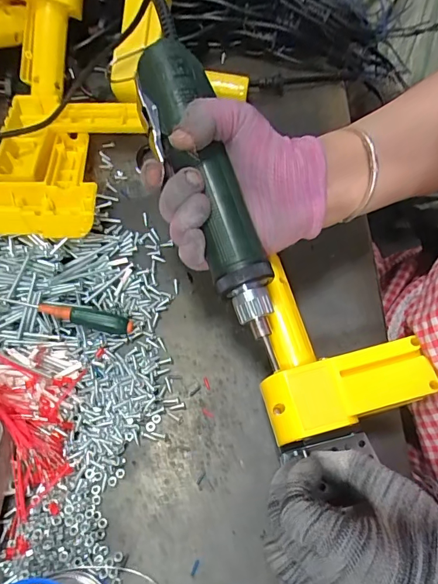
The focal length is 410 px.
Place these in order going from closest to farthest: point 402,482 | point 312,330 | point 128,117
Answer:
1. point 402,482
2. point 312,330
3. point 128,117

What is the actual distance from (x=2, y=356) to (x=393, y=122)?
0.36 meters

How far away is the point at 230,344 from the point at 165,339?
0.185 ft

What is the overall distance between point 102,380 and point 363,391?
203 millimetres

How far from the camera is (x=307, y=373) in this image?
0.28 meters

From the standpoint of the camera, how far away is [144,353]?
344 millimetres

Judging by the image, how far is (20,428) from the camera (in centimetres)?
29.3

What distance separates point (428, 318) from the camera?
0.915 feet

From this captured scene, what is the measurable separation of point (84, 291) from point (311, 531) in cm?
27.8

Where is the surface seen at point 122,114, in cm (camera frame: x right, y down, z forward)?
(-10.0, -17.4, 46.2)

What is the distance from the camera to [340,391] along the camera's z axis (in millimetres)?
272

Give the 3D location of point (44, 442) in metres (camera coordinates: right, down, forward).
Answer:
(-0.131, 0.115, 0.293)

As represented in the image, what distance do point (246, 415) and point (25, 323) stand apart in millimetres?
199

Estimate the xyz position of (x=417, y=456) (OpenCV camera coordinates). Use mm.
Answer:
(174, 146, 339)

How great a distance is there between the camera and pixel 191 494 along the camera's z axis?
285 millimetres

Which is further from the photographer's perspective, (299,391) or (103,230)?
(103,230)

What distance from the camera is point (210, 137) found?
296 mm

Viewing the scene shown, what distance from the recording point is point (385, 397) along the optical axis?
0.894ft

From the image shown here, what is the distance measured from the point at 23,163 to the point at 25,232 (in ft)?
0.39

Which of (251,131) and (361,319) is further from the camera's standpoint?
(361,319)

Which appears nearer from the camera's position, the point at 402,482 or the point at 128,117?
the point at 402,482

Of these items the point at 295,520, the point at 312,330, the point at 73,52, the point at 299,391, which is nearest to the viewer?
the point at 295,520

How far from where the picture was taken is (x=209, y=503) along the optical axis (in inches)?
11.08
